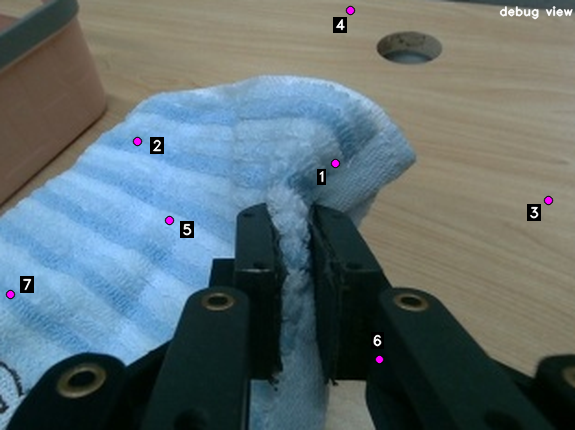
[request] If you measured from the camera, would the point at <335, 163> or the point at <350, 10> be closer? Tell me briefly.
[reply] The point at <335, 163>.
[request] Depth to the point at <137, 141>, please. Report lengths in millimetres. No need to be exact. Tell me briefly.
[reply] Its depth is about 163 mm.
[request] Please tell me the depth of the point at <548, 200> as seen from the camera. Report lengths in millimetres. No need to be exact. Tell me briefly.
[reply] The point at <548, 200> sits about 224 mm away.
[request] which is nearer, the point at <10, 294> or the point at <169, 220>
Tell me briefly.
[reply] It's the point at <10, 294>.
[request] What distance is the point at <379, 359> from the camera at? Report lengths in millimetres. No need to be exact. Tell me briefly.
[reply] About 74 mm from the camera.
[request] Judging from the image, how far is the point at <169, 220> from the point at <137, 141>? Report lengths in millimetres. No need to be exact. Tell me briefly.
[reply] Around 53 mm, point to point.
